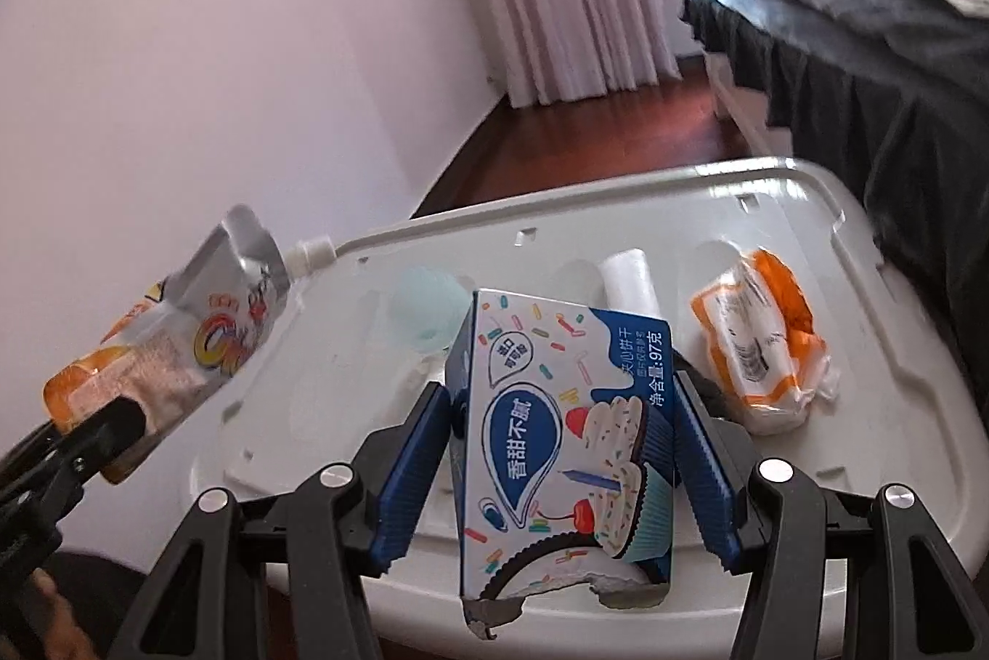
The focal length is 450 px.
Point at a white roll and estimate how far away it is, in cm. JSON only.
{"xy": [630, 283], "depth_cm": 34.1}
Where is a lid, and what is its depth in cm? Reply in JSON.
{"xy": [910, 399], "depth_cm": 20.3}
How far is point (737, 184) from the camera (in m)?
0.430
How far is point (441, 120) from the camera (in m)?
1.503
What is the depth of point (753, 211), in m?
0.392
